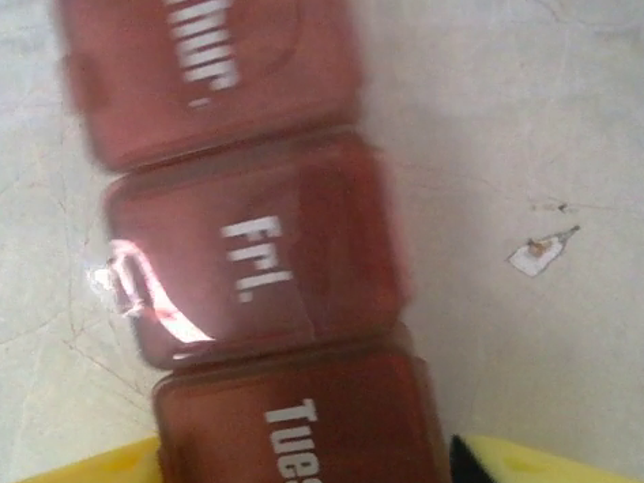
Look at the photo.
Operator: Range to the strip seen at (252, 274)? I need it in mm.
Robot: 75
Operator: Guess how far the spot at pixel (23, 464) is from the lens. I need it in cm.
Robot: 10.4
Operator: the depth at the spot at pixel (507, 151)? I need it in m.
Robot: 0.088
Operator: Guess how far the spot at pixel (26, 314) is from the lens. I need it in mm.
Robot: 101
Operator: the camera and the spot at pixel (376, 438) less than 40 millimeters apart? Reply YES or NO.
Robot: NO
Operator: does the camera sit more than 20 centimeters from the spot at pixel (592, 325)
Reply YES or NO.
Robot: NO
